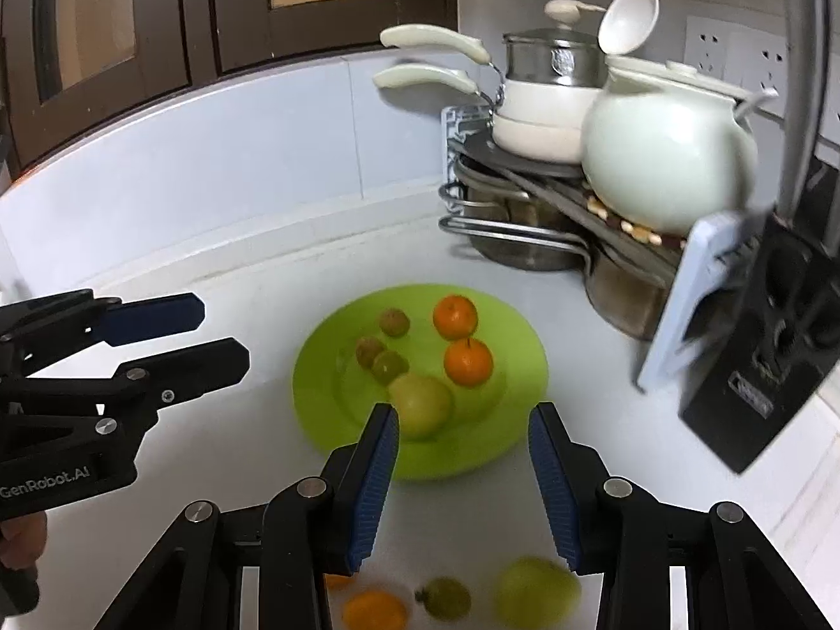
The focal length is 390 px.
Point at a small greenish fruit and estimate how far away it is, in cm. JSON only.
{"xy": [537, 592], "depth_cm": 16.2}
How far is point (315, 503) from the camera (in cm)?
6.8
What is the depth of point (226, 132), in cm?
39.4
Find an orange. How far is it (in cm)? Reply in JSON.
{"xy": [466, 359], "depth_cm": 31.2}
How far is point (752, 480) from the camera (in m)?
0.237
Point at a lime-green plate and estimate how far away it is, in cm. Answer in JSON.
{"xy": [335, 393], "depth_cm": 31.6}
